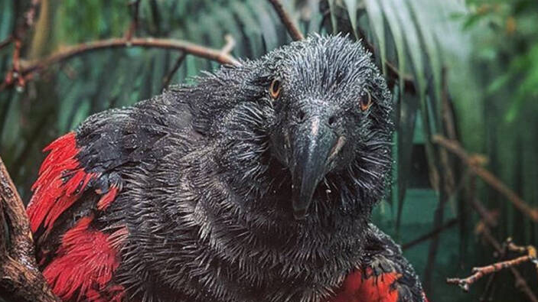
So how far away from us is the parrot at (235, 248) in this picture (centimetres)? Round it.

The depth at the parrot at (235, 248) is 55 cm.

